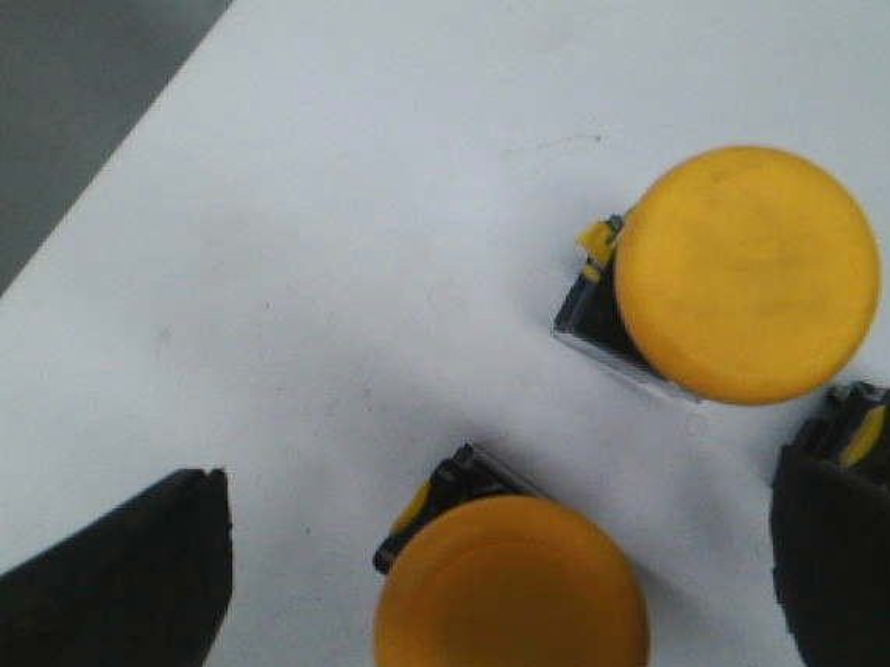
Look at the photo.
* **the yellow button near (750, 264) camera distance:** 11.1 centimetres
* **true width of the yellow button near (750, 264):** 3.8 centimetres
